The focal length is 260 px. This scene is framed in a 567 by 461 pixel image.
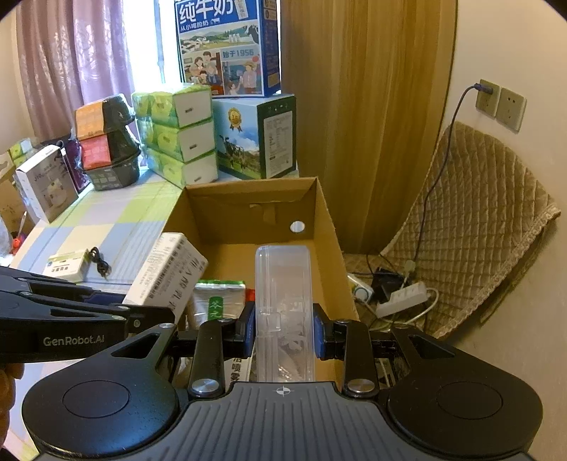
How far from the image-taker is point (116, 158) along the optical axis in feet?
1.932

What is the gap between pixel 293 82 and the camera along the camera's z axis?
599 millimetres

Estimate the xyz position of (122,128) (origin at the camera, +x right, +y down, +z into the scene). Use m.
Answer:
(-0.430, -0.315, 0.567)

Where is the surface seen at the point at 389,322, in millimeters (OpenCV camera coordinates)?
(304, 220, 695)

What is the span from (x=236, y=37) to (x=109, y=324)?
0.584 metres

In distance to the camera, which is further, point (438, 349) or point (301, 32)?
point (301, 32)

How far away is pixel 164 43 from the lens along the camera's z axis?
118.8 cm

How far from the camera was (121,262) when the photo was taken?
455 millimetres

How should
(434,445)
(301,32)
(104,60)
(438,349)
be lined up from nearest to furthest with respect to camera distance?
(434,445) → (438,349) → (301,32) → (104,60)

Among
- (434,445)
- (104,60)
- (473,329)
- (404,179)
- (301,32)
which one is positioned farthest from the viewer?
(104,60)

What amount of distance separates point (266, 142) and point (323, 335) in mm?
528

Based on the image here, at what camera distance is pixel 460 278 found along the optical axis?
0.540m

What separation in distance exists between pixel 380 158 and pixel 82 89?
1.745 meters

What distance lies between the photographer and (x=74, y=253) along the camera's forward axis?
43.7 centimetres

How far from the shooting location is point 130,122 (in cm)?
59.0

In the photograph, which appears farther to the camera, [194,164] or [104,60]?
[104,60]

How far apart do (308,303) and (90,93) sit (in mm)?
1858

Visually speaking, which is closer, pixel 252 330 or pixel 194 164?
pixel 252 330

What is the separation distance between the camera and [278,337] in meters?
0.115

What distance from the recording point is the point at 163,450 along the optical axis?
3.5 centimetres

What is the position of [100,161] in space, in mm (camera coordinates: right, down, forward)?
(-502, -231, 576)

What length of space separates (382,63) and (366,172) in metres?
0.352
